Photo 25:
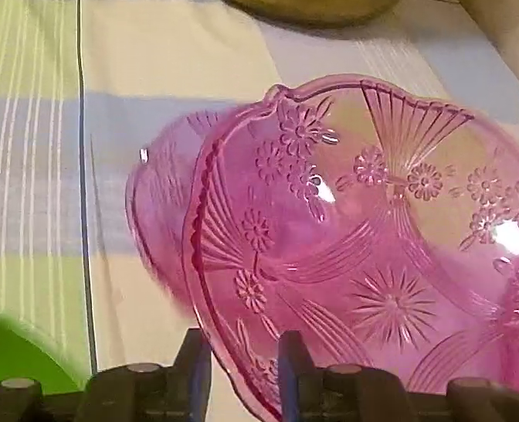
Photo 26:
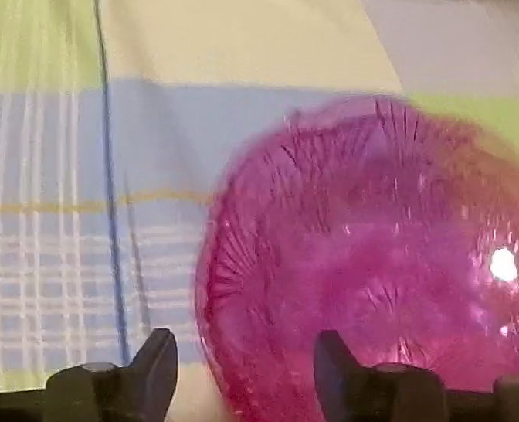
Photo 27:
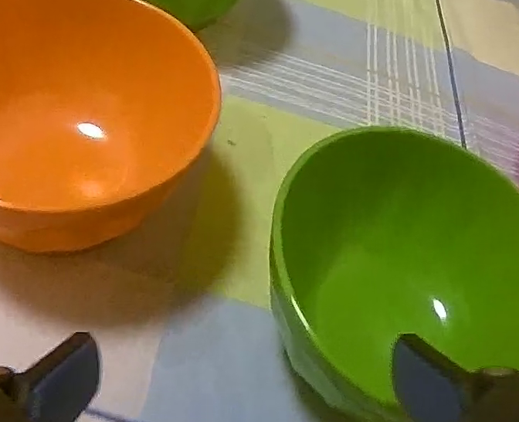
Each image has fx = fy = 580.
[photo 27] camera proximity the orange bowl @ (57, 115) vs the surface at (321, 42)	the orange bowl @ (57, 115)
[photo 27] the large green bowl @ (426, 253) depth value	12 inches
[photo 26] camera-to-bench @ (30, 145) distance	10 inches
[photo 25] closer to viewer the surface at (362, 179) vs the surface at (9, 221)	the surface at (362, 179)
